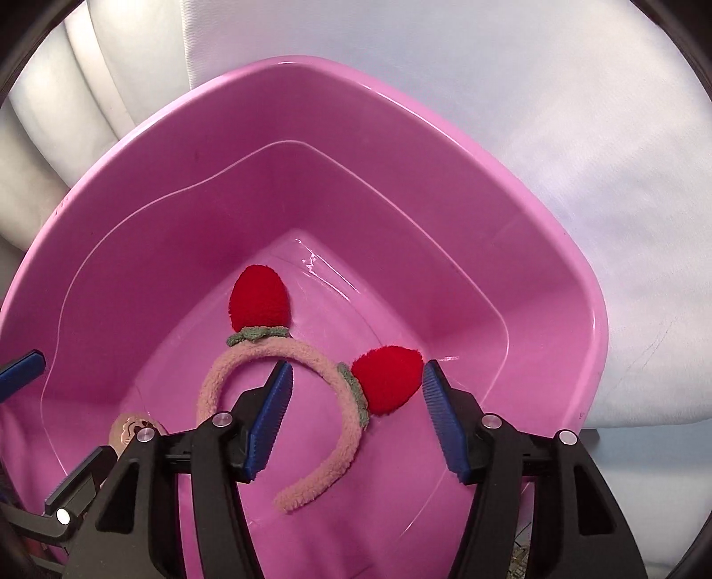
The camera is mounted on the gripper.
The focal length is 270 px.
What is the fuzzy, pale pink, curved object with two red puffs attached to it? A headband
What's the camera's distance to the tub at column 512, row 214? 10.6 centimetres
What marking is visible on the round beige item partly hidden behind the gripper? It bears a brown design that resembles a flower.
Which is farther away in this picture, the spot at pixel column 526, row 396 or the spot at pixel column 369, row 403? the spot at pixel column 369, row 403
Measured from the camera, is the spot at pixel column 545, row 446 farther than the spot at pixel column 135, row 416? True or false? false
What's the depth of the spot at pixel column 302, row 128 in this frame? 15.2 centimetres
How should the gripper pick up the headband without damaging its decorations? It should grasp the curved band gently and avoid squeezing or pulling the decorations.
